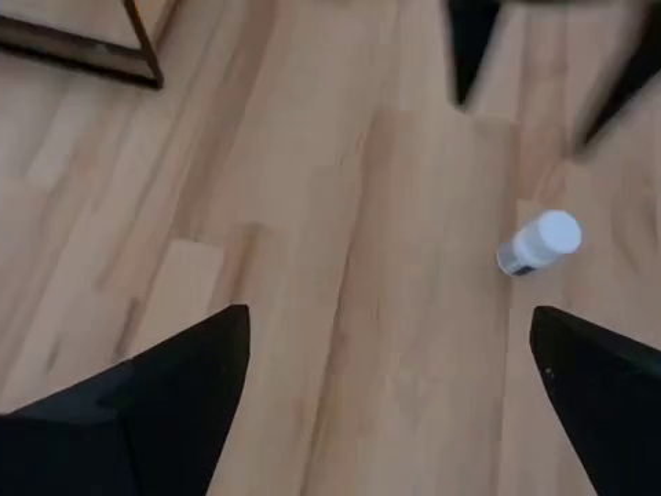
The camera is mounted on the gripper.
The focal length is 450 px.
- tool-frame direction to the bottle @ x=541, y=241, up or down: down
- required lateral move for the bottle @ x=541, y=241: right
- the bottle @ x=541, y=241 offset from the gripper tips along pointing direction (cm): 20.5
